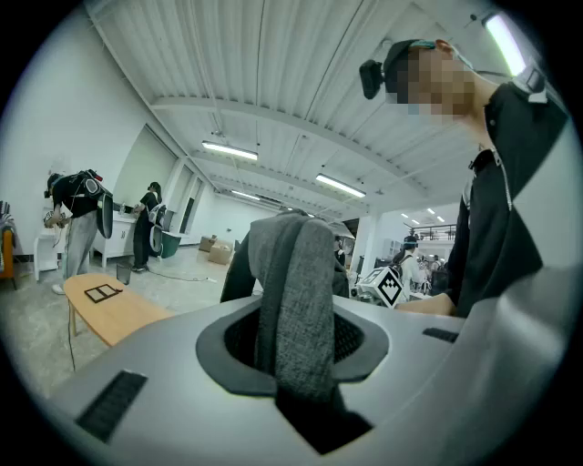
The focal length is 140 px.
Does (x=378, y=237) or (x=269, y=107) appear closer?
(x=269, y=107)

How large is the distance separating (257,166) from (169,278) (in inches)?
117.06

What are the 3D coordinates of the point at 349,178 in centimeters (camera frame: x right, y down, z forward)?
(124.6, -110.0, 268.4)

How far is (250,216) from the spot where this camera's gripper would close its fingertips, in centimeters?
519.6

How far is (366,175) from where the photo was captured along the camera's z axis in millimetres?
2358

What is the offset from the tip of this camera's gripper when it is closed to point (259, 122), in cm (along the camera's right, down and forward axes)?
(-48.3, -169.3, 162.5)

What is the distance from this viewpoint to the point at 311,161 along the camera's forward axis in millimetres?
2469

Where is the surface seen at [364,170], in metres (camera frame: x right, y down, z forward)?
(1.376, -1.114, 2.250)

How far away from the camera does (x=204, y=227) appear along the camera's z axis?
4648 millimetres

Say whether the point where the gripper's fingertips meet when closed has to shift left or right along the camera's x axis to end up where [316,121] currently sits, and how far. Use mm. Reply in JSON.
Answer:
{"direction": "right", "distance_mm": 336}

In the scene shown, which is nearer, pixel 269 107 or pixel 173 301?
pixel 173 301

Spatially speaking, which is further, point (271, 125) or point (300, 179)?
point (300, 179)

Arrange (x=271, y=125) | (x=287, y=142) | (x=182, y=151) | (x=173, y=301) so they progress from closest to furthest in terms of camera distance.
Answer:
(x=173, y=301) < (x=271, y=125) < (x=287, y=142) < (x=182, y=151)

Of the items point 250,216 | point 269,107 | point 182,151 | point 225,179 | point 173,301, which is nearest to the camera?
point 173,301

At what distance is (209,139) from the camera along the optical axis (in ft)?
7.558

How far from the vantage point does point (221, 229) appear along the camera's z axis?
4.774 meters

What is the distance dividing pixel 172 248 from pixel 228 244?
162.3 cm

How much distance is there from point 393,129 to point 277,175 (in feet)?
8.439

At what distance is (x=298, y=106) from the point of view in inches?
52.99

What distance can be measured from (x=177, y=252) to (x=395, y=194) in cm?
564.3

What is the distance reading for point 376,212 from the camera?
10.967 ft

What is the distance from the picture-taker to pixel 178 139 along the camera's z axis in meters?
2.165

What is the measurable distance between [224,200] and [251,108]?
159.01 inches

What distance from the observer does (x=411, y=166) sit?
167.9cm

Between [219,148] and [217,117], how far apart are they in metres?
0.544

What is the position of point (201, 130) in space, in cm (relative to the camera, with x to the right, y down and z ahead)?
(-170.7, -192.8, 201.9)

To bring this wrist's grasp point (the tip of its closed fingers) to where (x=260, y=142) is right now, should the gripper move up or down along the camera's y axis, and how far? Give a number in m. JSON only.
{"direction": "up", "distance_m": 1.657}
